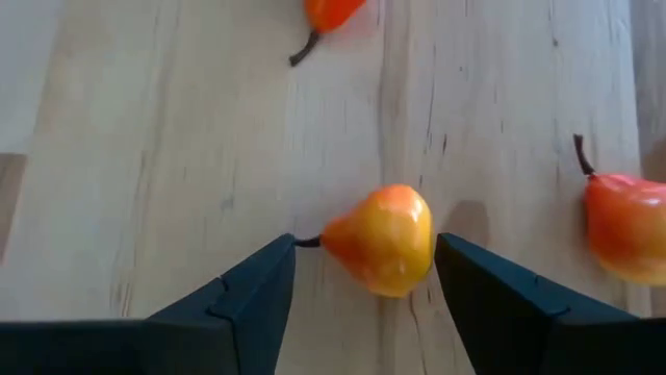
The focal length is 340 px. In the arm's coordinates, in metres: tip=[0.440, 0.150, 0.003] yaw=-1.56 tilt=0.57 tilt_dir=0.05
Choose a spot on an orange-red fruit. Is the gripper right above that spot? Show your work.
Orange-red fruit: pixel (378, 239)
Going straight down, the gripper lands at: (372, 245)
Offset right in the image ≈ 0.000 m
Offset up in the image ≈ 0.001 m
Image right, in the arm's axes = (cos(yaw), sin(yaw)) = (cos(-1.56), sin(-1.56)) = (0.011, -1.000)
Image up, in the arm's axes = (-sin(yaw), cos(yaw)) = (1.000, 0.011)
Move = offset right × image right + offset up × image up = 0.000 × (0.011, -1.000) + 0.001 × (1.000, 0.011) = (0.001, 0.000) m
New position = tip + move = (0.440, 0.150) + (0.001, 0.000) = (0.441, 0.150) m
Length of the move = √(0.001² + 0.000²) = 0.001 m
Lined up (within 0.02 m)? 0.001 < 0.02, so yes
